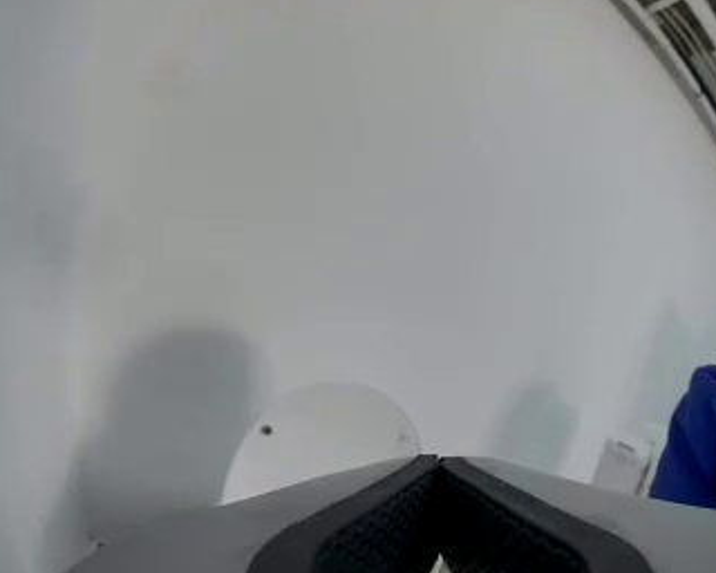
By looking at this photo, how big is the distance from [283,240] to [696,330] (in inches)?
99.46

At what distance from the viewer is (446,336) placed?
973 mm

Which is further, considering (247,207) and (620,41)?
(620,41)

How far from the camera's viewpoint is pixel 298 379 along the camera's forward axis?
2.854 ft

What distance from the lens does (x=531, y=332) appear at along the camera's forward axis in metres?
1.07

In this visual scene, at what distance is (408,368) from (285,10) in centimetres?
100.4

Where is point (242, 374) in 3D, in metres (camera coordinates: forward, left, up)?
(0.830, 0.290, -0.216)

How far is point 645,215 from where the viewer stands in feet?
3.92

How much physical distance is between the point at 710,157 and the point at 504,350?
2.04 meters

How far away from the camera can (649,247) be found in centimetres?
123.6

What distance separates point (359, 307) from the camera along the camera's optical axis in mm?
886

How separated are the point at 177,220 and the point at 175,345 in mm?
287

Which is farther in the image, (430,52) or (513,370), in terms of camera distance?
(513,370)

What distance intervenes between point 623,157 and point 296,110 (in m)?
1.30

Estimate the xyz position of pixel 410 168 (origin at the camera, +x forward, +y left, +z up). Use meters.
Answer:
(0.866, -0.133, 0.315)

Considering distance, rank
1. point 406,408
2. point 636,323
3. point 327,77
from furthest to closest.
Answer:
point 636,323
point 406,408
point 327,77

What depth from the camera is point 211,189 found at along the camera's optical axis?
74.7 cm

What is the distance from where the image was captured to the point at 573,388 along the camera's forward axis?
1201 millimetres

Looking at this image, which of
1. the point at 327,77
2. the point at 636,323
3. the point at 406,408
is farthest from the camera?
the point at 636,323

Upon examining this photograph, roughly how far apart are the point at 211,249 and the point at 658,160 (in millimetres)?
1899

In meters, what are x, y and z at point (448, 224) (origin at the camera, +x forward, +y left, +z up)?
(0.921, -0.253, 0.177)

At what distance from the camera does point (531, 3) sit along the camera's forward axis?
0.88m
